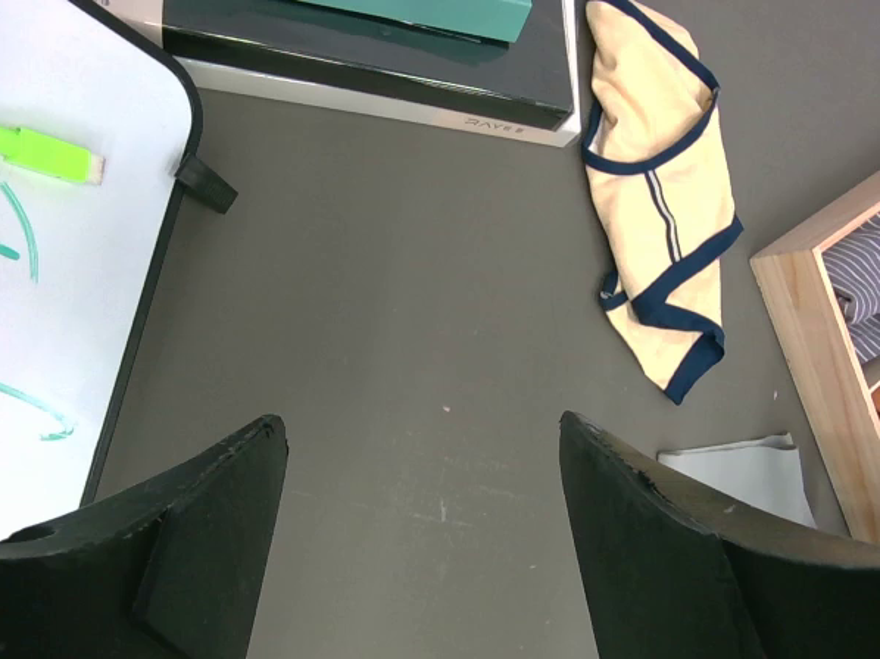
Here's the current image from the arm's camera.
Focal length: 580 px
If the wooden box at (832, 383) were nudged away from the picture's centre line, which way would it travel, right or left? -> right
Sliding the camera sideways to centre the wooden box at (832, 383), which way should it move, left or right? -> right
